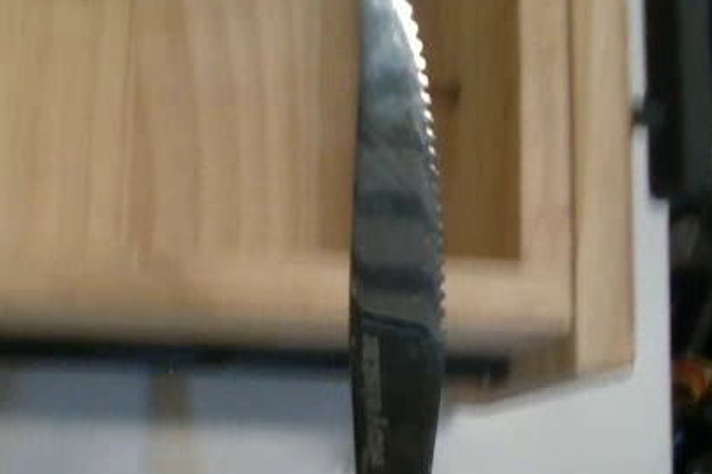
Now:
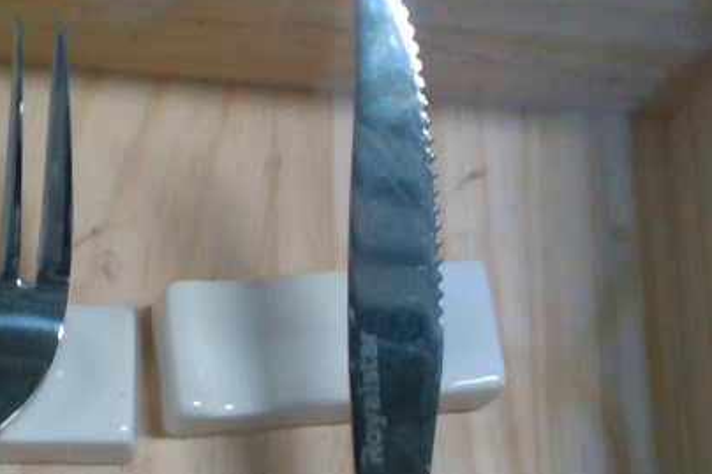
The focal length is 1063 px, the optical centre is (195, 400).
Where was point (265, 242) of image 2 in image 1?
out of view
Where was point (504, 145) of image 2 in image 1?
out of view
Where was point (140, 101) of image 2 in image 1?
out of view
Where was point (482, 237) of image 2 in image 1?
out of view
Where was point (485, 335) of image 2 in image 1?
out of view
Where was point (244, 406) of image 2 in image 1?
out of view
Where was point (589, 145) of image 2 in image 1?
out of view
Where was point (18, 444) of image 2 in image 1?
out of view
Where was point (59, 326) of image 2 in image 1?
out of view
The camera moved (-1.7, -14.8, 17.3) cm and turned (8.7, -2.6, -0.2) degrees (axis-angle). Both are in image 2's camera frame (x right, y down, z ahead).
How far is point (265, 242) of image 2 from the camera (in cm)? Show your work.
Match in image 1: out of view, so can't triangulate
Depth by eye: about 25.5 cm
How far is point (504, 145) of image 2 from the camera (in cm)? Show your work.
Match in image 1: out of view, so can't triangulate
Depth by eye: about 26.9 cm
